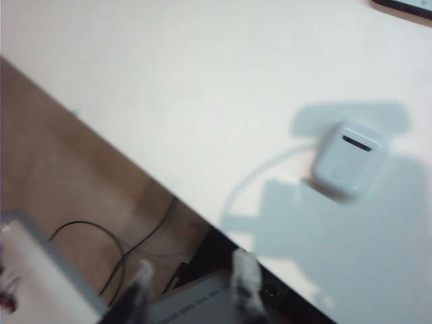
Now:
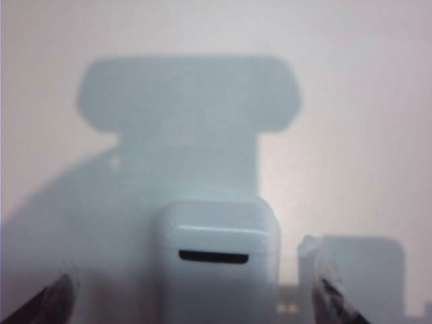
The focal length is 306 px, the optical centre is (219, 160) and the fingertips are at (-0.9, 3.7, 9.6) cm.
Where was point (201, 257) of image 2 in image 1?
[350, 142]
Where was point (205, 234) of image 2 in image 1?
[356, 134]
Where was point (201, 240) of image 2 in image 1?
[354, 135]
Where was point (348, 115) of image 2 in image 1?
out of view
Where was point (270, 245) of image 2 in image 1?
[382, 151]
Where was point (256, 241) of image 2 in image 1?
[376, 146]
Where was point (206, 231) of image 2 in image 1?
[357, 133]
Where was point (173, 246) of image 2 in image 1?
[341, 133]
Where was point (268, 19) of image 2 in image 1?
out of view
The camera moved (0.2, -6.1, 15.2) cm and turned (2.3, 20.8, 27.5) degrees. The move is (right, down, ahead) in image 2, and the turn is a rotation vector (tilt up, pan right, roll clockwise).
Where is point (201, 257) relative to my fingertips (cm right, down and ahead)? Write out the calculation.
Match in image 1: (350, 142)
Lens distortion: small
Without the rotation = (350, 142) rotated by (-2.3, -20.8, -27.5) degrees = (217, 126)
Disparity in y = 126 - 257 = -131 px
Pixels from centre = 126 - 160 = -34 px
Depth = (focal length × move down - pixels from centre × move ahead) / disparity = (306 × (-6.1) - (-34) × 15.2) / (-131) = (-1866.6 - (-516.8)) / (-131) = -1349.8 / (-131) = 10.3 cm
Right of the camera = (x - centre x) × depth / focal length = (201 - 219) × 10.3 / 306 = -0.6 cm
Down from the camera = (y - centre y) × depth / focal length = (257 - 160) × 10.3 / 306 = 3.3 cm
From the fingertips = (right, down, depth) - fingertips = (-0.6, 3.3, 10.3) - (-0.9, 3.7, 9.6) = (0.3, -0.4, 0.7) cm
Would closing now pinch that exact spot? maybe
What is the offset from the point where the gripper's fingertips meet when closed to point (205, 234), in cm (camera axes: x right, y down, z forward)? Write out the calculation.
Match in image 1: (356, 134)
Lens distortion: small
Without the rotation = (356, 134) rotated by (-2.3, -20.8, -27.5) degrees = (218, 117)
Disparity in y = 117 - 234 = -117 px
Pixels from centre = 117 - 160 = -43 px
Depth = (focal length × move down - pixels from centre × move ahead) / disparity = (306 × (-6.1) - (-43) × 15.2) / (-117) = (-1866.6 - (-653.6)) / (-117) = -1213 / (-117) = 10.4 cm
Right of the camera = (x - centre x) × depth / focal length = (205 - 219) × 10.4 / 306 = -0.5 cm
Down from the camera = (y - centre y) × depth / focal length = (234 - 160) × 10.4 / 306 = 2.5 cm
From the fingertips = (right, down, depth) - fingertips = (-0.5, 2.5, 10.4) - (-0.9, 3.7, 9.6) = (0.4, -1.2, 0.8) cm
Would closing now pinch that exact spot? maybe
